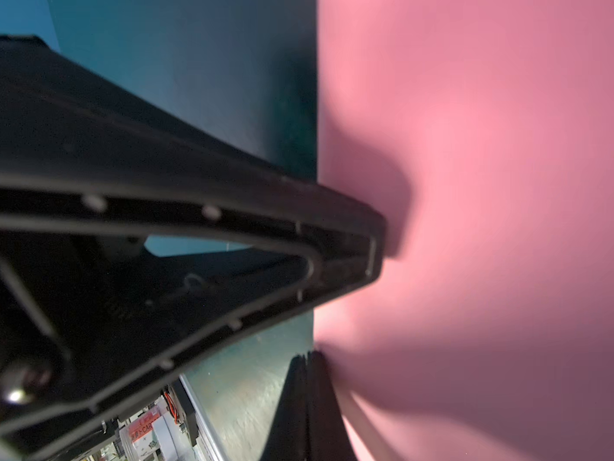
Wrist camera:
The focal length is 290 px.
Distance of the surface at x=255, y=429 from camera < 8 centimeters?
No
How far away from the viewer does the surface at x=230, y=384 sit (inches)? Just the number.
7.6
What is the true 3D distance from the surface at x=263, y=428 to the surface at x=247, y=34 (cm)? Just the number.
17.4
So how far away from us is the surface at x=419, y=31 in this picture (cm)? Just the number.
4.2
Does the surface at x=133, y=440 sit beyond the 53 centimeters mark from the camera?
Yes
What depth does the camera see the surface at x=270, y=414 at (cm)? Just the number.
15.2
